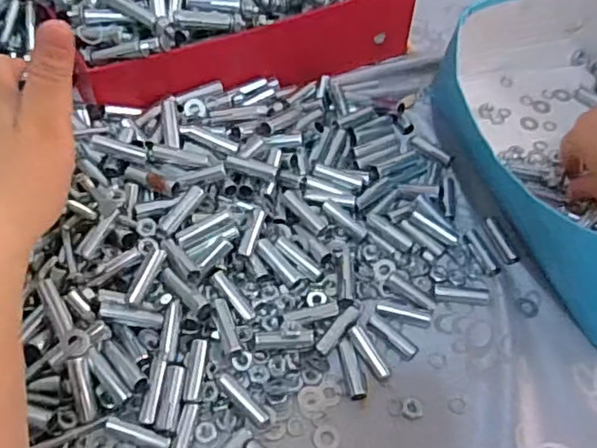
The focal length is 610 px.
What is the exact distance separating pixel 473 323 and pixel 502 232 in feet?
0.285

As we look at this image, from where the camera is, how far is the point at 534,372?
0.403 metres

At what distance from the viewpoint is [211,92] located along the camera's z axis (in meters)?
0.502

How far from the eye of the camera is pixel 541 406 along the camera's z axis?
0.389 meters

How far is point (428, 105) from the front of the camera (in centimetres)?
56.7

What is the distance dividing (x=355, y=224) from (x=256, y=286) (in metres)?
0.090

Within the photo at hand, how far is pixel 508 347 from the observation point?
1.362 feet

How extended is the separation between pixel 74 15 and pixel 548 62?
0.427 meters

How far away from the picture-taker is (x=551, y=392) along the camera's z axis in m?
0.396

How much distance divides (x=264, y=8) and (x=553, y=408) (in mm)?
365

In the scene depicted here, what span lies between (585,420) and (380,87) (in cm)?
32.5

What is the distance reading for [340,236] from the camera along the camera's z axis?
1.491 ft

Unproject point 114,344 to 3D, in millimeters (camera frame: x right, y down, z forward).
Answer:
(-115, 77, 381)

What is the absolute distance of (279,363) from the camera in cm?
39.0

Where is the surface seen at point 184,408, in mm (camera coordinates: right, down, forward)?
(-69, 113, 365)

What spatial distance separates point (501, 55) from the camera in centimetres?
56.8

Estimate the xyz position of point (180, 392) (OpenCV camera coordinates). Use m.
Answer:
(-0.072, 0.104, 0.368)
